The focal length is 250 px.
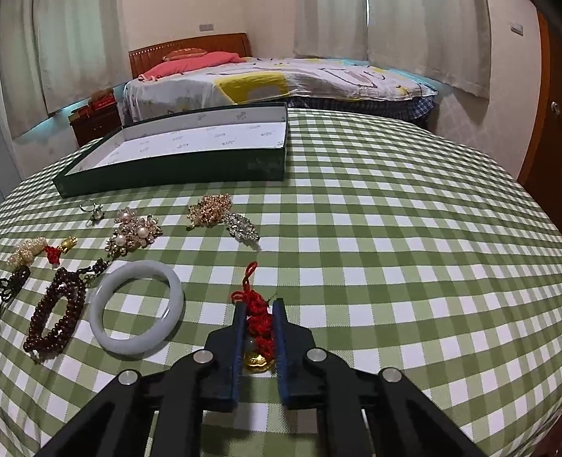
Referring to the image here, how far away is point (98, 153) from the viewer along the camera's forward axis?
32.9 centimetres

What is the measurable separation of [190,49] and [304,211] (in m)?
2.432

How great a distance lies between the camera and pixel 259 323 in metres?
0.111

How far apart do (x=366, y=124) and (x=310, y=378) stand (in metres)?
0.428

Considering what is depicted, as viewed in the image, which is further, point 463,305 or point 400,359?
point 463,305

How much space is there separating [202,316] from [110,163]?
34.1 cm

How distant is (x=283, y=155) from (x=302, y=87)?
0.586m

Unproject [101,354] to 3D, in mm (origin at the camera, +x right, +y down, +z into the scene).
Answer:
(-106, 74, 103)

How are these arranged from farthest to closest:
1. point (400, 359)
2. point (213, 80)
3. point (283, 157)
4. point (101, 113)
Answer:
point (101, 113) > point (213, 80) > point (283, 157) > point (400, 359)

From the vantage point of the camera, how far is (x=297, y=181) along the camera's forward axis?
24.0 cm

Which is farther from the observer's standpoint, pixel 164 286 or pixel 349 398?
pixel 164 286

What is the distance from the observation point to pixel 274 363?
106 millimetres

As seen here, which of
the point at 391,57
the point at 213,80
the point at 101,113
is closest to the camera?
the point at 213,80

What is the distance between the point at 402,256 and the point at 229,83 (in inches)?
23.29

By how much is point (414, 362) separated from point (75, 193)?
1.321 feet

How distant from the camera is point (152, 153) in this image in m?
0.321

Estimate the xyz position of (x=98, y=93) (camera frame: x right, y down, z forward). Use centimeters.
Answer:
(-155.8, -125.8, 147.2)

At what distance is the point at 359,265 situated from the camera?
158mm

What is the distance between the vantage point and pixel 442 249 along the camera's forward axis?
16.8 centimetres

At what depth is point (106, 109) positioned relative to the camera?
59.88 inches

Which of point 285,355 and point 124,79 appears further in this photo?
point 124,79

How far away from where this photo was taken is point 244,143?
0.319 metres

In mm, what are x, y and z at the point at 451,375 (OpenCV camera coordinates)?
(99, 78, 94)
